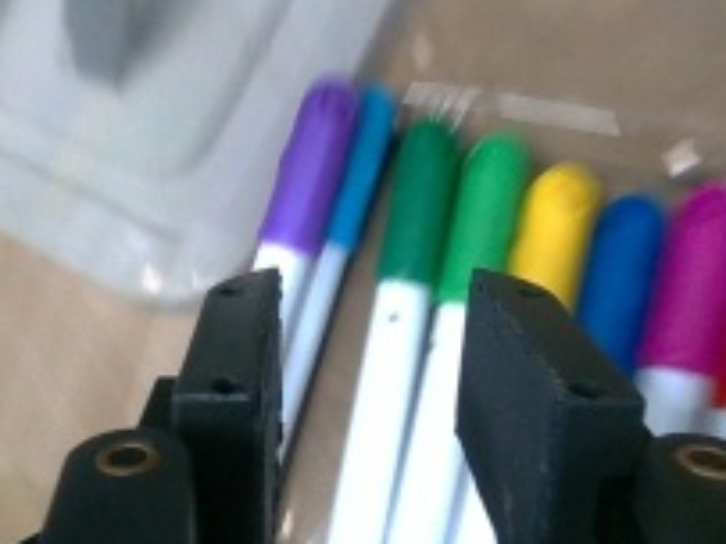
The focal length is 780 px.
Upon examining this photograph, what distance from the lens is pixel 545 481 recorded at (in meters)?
0.079

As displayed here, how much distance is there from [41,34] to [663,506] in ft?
0.872

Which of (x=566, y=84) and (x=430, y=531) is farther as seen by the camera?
(x=566, y=84)

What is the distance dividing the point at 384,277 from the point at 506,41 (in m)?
0.082

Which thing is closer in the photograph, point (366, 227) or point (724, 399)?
point (724, 399)

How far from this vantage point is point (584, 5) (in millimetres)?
230

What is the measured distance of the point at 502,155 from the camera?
207 mm

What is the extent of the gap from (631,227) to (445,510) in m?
0.082

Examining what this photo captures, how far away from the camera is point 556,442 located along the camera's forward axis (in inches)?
3.06

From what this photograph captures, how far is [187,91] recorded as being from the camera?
249 millimetres

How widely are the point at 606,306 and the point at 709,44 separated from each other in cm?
8.2

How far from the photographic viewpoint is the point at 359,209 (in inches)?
8.64

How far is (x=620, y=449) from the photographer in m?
0.077

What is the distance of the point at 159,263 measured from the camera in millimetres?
241

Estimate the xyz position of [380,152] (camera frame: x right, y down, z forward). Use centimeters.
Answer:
(0.5, -3.4, 22.2)

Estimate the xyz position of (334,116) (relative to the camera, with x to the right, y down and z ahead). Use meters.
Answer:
(-0.008, -0.041, 0.206)

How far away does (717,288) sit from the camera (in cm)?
18.7

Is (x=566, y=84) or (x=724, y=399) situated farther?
(x=566, y=84)

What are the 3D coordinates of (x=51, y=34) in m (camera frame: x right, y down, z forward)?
(-0.110, -0.084, 0.268)

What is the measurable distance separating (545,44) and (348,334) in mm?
100

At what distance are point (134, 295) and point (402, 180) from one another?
3.73 inches

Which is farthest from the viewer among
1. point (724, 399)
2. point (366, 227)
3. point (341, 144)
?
point (366, 227)

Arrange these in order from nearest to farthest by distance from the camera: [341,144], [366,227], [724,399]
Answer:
1. [724,399]
2. [341,144]
3. [366,227]
